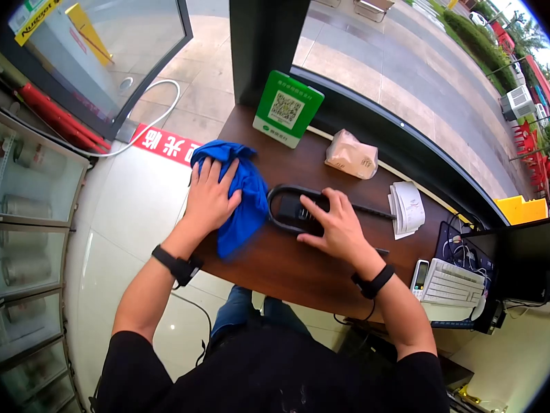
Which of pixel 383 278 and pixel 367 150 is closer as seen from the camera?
pixel 383 278

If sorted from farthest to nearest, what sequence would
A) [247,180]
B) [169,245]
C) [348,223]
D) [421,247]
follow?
[421,247] → [247,180] → [348,223] → [169,245]

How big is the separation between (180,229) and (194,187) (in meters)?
0.10

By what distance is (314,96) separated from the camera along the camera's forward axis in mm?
352

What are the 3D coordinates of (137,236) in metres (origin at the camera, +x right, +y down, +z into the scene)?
(-1.240, 0.268, 1.609)

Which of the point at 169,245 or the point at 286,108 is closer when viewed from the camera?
the point at 169,245

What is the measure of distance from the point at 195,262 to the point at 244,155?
0.797ft

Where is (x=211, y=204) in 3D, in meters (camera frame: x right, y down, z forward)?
(-0.120, -0.004, 0.390)

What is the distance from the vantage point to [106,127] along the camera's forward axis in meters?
1.17

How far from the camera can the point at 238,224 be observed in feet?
1.41

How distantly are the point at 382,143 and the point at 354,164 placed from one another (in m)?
0.14

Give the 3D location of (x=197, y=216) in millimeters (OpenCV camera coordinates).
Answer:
(-143, 19, 371)

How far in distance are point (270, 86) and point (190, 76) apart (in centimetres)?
158.2

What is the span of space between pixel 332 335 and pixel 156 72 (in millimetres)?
2463

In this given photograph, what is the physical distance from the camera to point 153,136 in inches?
51.75

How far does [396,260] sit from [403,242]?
51 mm

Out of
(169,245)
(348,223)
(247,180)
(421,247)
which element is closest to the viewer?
(169,245)

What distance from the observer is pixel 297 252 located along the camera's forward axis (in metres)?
0.47

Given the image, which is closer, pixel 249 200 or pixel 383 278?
pixel 383 278

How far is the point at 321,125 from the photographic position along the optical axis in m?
0.48

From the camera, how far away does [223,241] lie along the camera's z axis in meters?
0.42

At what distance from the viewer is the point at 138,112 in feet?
4.40

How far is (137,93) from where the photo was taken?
47.24 inches
